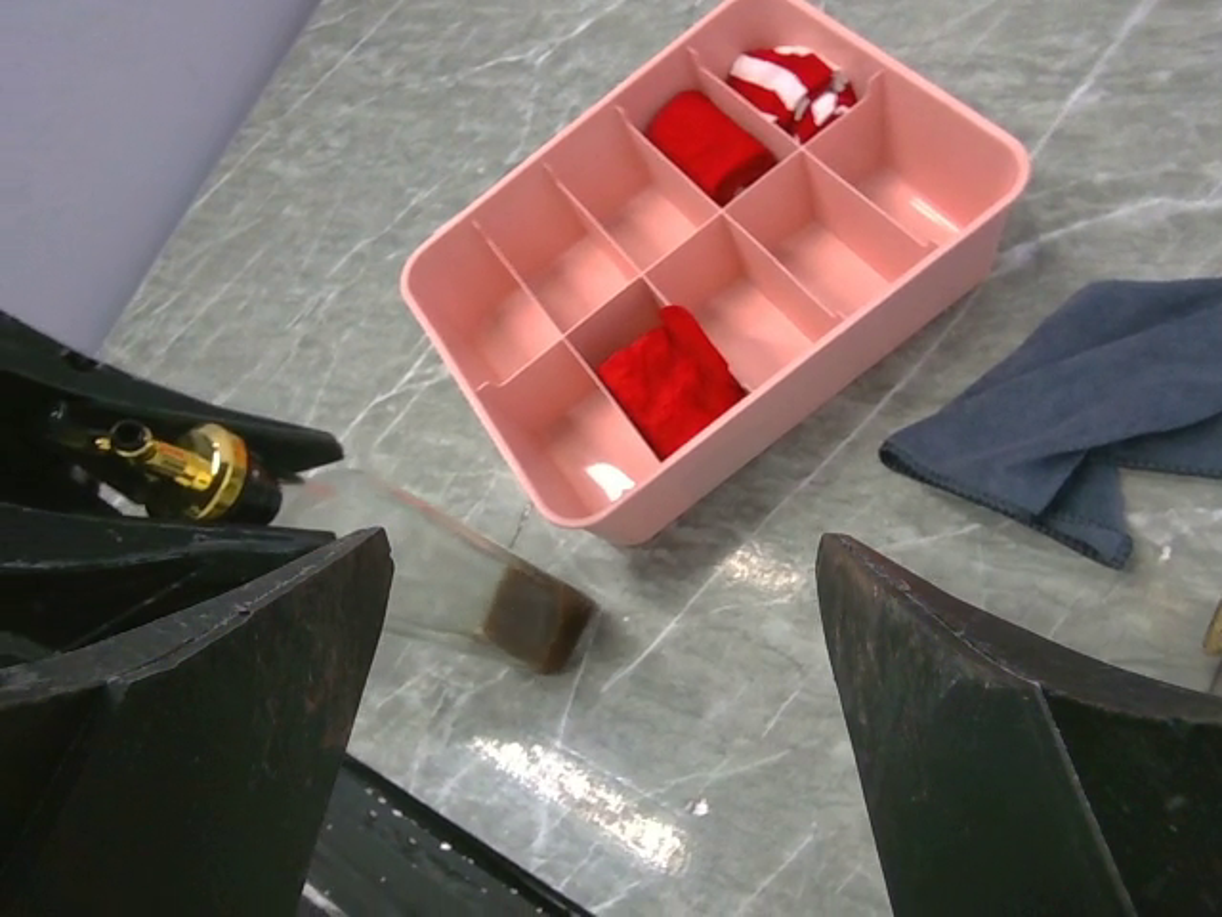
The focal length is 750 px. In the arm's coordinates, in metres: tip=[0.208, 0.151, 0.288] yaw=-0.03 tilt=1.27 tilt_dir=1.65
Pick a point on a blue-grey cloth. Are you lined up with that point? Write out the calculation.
Blue-grey cloth: at (1114, 386)
Going straight down, the gripper lands at: (805, 674)
Offset right in the image ≈ 0.167 m
Offset up in the image ≈ 0.132 m
Image right, in the arm's axes = (cos(yaw), sin(yaw)) = (cos(-0.03), sin(-0.03)) = (1.000, -0.030)
Image up, in the arm's axes = (-sin(yaw), cos(yaw)) = (0.030, 1.000)
Move = offset right × image right + offset up × image up = 0.167 × (1.000, -0.030) + 0.132 × (0.030, 1.000) = (0.171, 0.127) m
Goal = tip + move = (0.208, 0.151) + (0.171, 0.127) = (0.379, 0.278) m
Length of the move = √(0.171² + 0.127²) = 0.213 m
Lined up (within 0.02 m)? 0.213 ≥ 0.02, so no
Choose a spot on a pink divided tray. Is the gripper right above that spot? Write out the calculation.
Pink divided tray: at (489, 295)
Going straight down, the gripper lands at: (805, 674)
Offset right in the image ≈ -0.195 m
Offset up in the image ≈ 0.263 m
Image right, in the arm's axes = (cos(yaw), sin(yaw)) = (cos(-0.03), sin(-0.03)) = (1.000, -0.030)
Image up, in the arm's axes = (-sin(yaw), cos(yaw)) = (0.030, 1.000)
Move = offset right × image right + offset up × image up = -0.195 × (1.000, -0.030) + 0.263 × (0.030, 1.000) = (-0.187, 0.269) m
Goal = tip + move = (0.208, 0.151) + (-0.187, 0.269) = (0.021, 0.420) m
Length of the move = √((-0.187)² + 0.269²) = 0.328 m
Lined up (within 0.02 m)? 0.328 ≥ 0.02, so no
